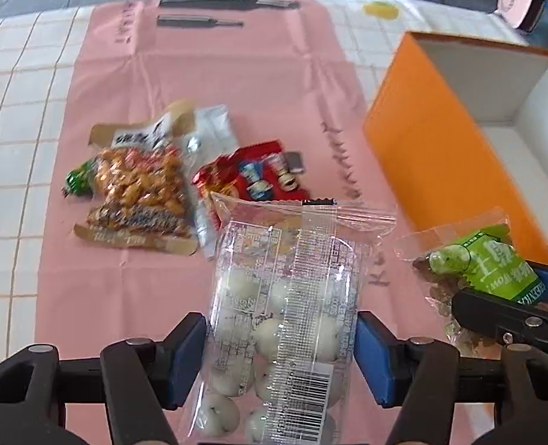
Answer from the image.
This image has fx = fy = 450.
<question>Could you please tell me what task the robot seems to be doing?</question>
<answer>Picking up packaged items</answer>
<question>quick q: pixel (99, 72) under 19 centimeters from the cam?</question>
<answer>no</answer>
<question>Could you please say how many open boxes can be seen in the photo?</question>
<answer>There is one open box.</answer>
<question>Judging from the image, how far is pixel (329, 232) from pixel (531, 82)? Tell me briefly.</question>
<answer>Estimated: 41.0 centimeters.</answer>
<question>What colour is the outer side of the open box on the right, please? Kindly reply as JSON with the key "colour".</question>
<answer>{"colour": "orange"}</answer>
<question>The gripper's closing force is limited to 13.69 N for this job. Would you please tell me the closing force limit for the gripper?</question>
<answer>13.69 N</answer>
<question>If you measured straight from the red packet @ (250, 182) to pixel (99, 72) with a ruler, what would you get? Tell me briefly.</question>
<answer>Just about 21.4 centimeters.</answer>
